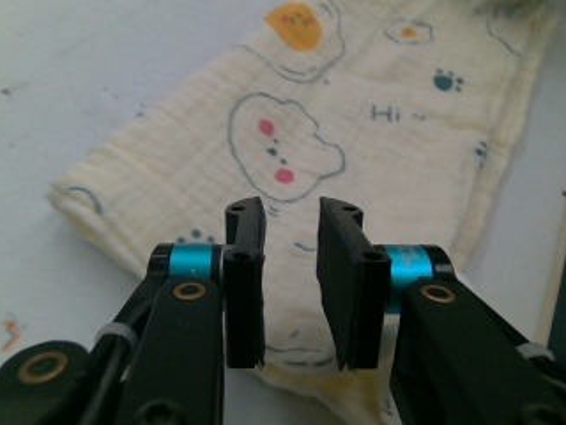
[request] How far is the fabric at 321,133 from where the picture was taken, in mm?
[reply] The fabric at 321,133 sits about 185 millimetres away.
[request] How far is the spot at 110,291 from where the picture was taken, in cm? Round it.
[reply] Looks like 13 centimetres.
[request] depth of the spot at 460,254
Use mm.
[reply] Roughly 153 millimetres.
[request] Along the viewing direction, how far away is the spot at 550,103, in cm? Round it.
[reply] Depth: 22 centimetres.
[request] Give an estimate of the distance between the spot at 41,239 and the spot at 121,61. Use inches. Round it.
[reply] About 5 inches.
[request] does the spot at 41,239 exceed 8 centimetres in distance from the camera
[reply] Yes.
